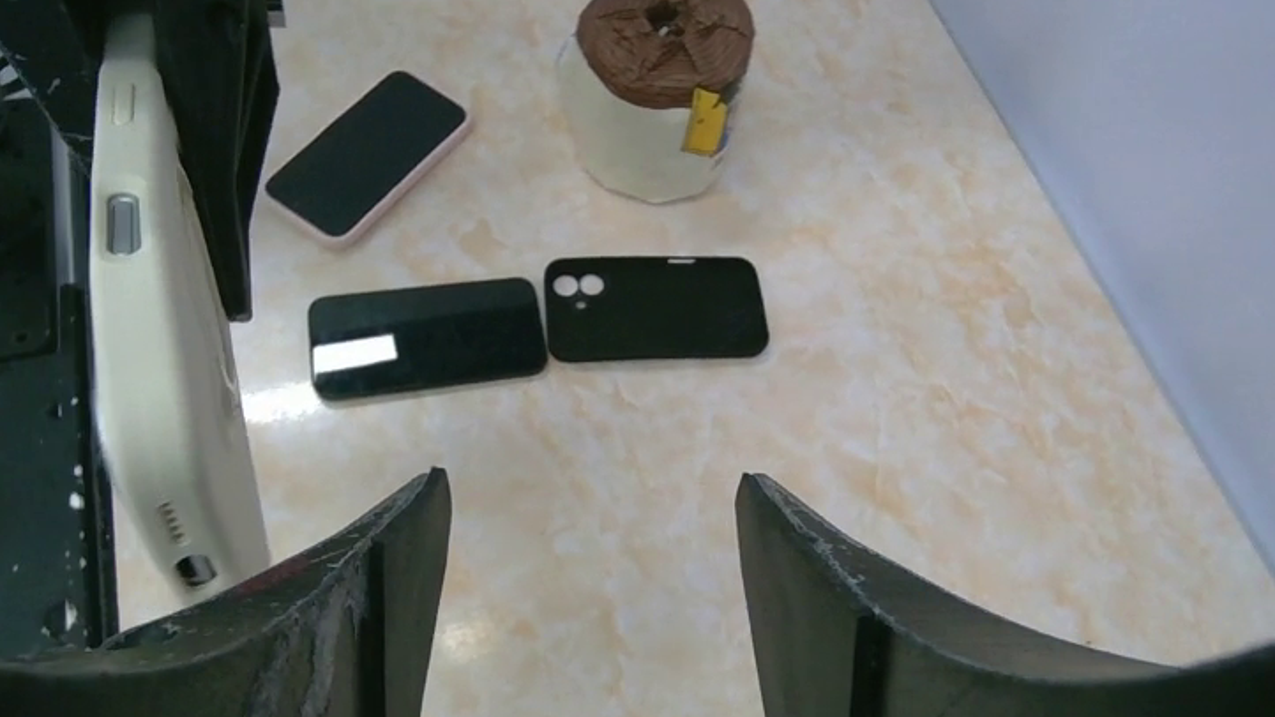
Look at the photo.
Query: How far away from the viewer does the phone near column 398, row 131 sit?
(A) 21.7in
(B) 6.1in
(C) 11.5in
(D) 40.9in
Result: (A)
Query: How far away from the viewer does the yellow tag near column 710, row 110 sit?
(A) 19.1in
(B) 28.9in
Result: (A)
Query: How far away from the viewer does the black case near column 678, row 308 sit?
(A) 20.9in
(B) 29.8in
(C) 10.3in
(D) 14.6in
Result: (A)
